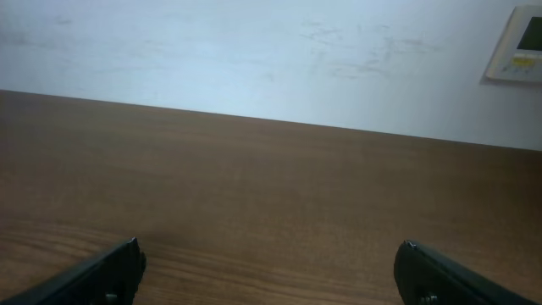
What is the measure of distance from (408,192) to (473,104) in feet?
0.977

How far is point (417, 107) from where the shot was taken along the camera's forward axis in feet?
1.903

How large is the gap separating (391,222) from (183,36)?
0.519 m

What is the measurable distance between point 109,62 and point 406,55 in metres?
0.633

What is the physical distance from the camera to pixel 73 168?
0.422 m

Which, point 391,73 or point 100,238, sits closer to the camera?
point 100,238

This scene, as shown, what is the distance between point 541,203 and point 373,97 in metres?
0.322

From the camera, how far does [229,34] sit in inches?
21.89

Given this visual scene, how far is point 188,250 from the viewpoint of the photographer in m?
0.303

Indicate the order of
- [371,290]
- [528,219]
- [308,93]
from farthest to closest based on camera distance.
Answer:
[308,93]
[528,219]
[371,290]

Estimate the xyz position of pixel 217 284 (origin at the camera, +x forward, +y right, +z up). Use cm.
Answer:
(26.9, -5.0, -13.1)

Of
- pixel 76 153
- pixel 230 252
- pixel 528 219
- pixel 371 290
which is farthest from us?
pixel 76 153

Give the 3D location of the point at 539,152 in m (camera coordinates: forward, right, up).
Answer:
(0.585, 0.580, -0.001)

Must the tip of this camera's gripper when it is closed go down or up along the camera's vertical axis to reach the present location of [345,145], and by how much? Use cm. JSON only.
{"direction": "up", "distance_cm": 4.7}

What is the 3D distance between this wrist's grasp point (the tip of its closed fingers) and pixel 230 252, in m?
0.226

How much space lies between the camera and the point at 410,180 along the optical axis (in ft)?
1.484

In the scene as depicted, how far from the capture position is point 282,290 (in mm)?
268

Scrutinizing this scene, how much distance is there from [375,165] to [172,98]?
0.465 m

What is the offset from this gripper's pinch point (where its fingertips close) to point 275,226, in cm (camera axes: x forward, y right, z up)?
(24.8, 0.9, -5.9)

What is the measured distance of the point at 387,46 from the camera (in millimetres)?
532

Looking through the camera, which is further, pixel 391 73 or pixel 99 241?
pixel 391 73

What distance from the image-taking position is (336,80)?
0.574m

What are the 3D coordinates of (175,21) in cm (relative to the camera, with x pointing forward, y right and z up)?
(55.6, -18.9, 26.4)

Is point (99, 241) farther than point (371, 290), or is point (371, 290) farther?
point (99, 241)

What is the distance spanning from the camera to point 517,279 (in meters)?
0.297

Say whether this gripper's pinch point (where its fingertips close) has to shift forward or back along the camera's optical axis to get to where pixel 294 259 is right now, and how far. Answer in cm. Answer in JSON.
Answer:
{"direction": "forward", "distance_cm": 20.5}

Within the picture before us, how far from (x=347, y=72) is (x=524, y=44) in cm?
31.2
